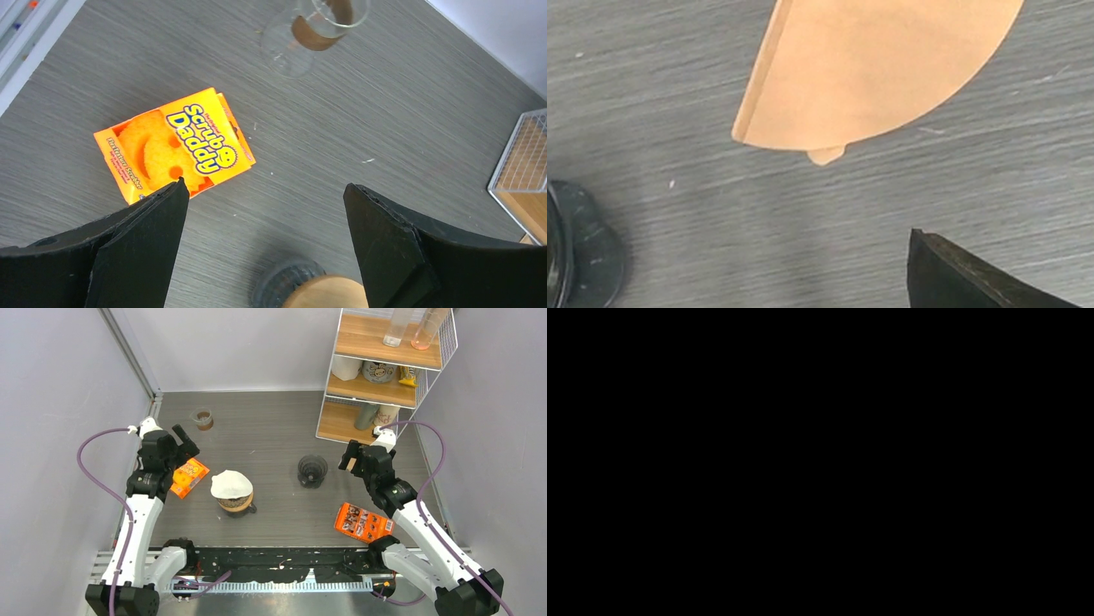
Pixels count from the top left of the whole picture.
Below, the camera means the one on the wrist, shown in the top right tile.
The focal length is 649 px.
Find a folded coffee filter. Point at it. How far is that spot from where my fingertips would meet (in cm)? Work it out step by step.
Where the fingertips would meet: pixel (724, 242), depth ≈ 14.9 cm
Folded coffee filter: pixel (870, 48), depth ≈ 32.4 cm
Forward = object depth - fingertip depth = 32.4 - 14.9 = 17.5 cm
Right of the fingertips ≈ 7.0 cm
Down from the fingertips ≈ -7.7 cm
Straight-line distance = sqrt(forward^2 + right^2 + down^2) = sqrt(17.5^2 + 7.0^2 + (-7.7)^2) = 20.4 cm
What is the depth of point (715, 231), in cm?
32.3
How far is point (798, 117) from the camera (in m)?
0.32
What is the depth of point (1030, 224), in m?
0.30
